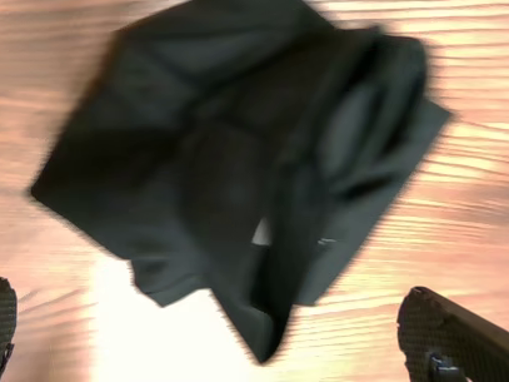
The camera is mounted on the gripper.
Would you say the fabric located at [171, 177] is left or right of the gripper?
left
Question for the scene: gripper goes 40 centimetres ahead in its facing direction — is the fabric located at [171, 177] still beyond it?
nope
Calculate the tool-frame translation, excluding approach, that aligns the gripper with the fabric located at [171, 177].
left: 2.5 centimetres, down: 6.1 centimetres
